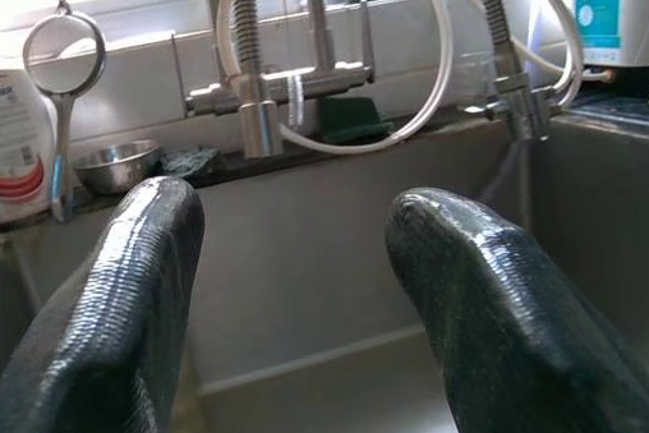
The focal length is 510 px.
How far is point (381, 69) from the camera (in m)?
0.556
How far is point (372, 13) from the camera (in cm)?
54.2
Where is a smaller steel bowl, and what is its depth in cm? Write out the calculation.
Position in the image: (113, 170)
Endpoints: (78, 178), (158, 161)
Size in pixels = sqrt((158 - 78)^2 + (178 - 161)^2) = 82 px
Physical size ≈ 7.6 cm
Depth = focal length * physical size / size in pixels = 510 * 7.6 / 82 = 47.3 cm
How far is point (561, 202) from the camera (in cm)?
51.0
